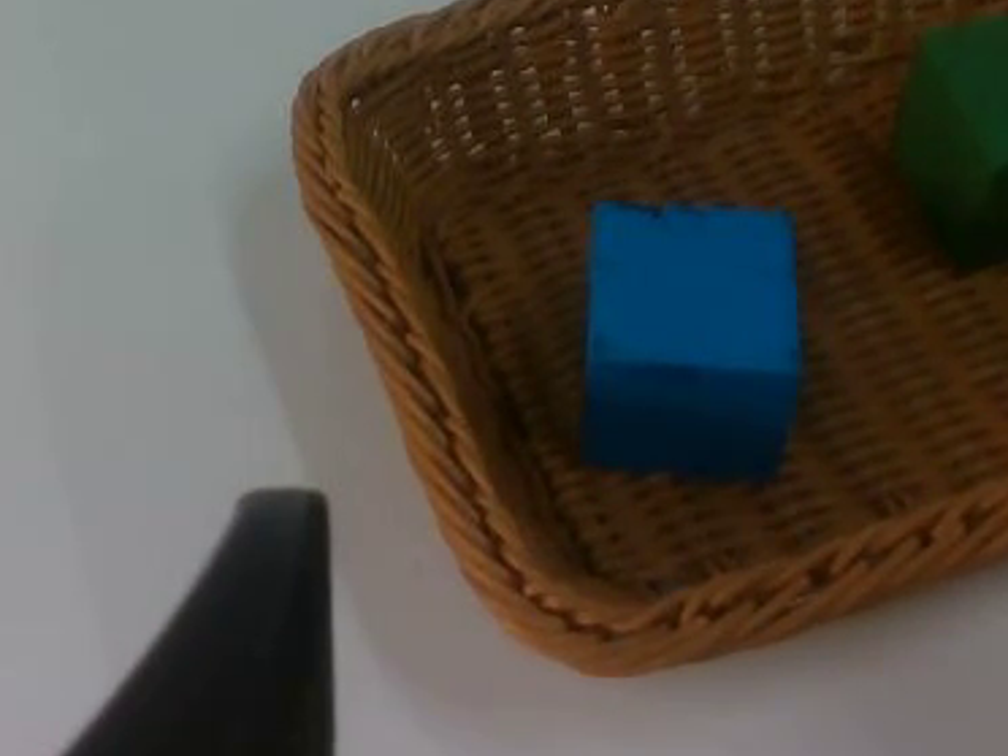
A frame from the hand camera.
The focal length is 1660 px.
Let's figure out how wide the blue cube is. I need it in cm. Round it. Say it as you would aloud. five centimetres
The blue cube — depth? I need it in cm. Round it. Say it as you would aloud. forty centimetres
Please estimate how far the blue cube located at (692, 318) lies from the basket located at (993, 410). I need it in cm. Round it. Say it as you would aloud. ten centimetres
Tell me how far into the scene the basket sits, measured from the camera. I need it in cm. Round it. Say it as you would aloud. forty-three centimetres
